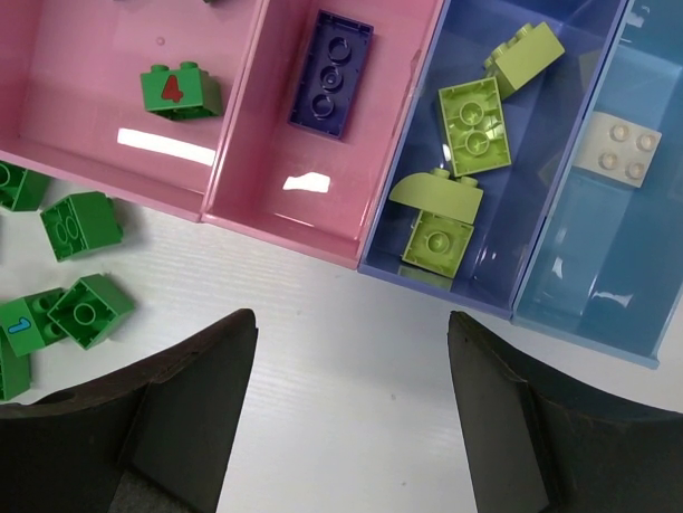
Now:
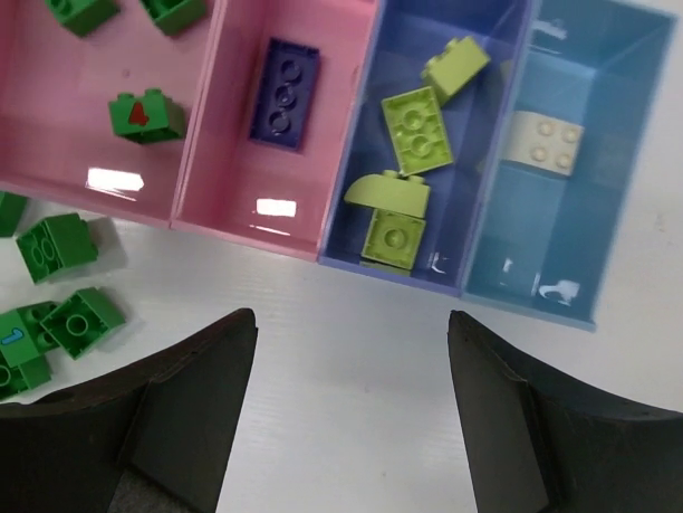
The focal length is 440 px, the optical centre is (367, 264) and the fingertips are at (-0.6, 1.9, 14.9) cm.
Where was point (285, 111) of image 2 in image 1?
[330, 93]
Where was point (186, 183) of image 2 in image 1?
[220, 173]
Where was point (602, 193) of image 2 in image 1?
[675, 211]
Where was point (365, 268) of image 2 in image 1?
[404, 279]
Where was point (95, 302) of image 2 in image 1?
[101, 289]
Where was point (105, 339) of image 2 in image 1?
[115, 327]
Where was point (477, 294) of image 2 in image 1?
[529, 318]
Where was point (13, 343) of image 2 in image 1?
[20, 333]
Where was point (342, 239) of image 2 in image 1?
[382, 240]
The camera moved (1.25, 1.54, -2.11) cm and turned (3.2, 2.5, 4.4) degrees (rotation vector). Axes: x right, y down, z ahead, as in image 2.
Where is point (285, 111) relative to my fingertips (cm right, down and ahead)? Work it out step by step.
In image 1: (330, 93)
Lens distortion: small
Corrected for the turn = (330, 93) rotated by (-3.2, -2.5, -4.4) degrees = (300, 124)
Disparity in x = 300 − 285 = 15 px
Pixels from centre = 300 − 367 = -67 px
Depth = (focal length × move right − pixels from centre × move ahead) ÷ disparity = (440 × 1.25 − (-67) × (-2.11)) ÷ 15 = (550 − 141.37) ÷ 15 = 408.63 ÷ 15 = 27.2 cm
Right of the camera = (x − centre x) × depth ÷ focal length = (285 − 367) × 27.2 ÷ 440 = -5.1 cm
Down from the camera = (y − centre y) × depth ÷ focal length = (111 − 264) × 27.2 ÷ 440 = -9.5 cm
Offset = (right, down, depth) − fingertips = (-5.1, -9.5, 27.2) − (-0.6, 1.9, 14.9) = (-4.5, -11.4, 12.3) cm
Would closing now pinch that exact spot? no
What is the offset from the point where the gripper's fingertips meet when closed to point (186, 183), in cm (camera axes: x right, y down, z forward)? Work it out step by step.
In image 1: (220, 173)
Lens distortion: small
Corrected for the turn = (220, 173) rotated by (-3.2, -2.5, -4.4) degrees = (194, 209)
Disparity in y = 209 − 183 = 26 px
Pixels from centre = 209 − 264 = -55 px
Depth = (focal length × move down − pixels from centre × move ahead) ÷ disparity = (440 × 1.54 − (-55) × (-2.11)) ÷ 26 = (677.6 − 116.05) ÷ 26 = 561.55 ÷ 26 = 21.6 cm
Right of the camera = (x − centre x) × depth ÷ focal length = (186 − 367) × 21.6 ÷ 440 = -8.9 cm
Down from the camera = (y − centre y) × depth ÷ focal length = (183 − 264) × 21.6 ÷ 440 = -4.0 cm
Offset = (right, down, depth) − fingertips = (-8.9, -4.0, 21.6) − (-0.6, 1.9, 14.9) = (-8.3, -5.9, 6.7) cm
Would closing now pinch that exact spot? no
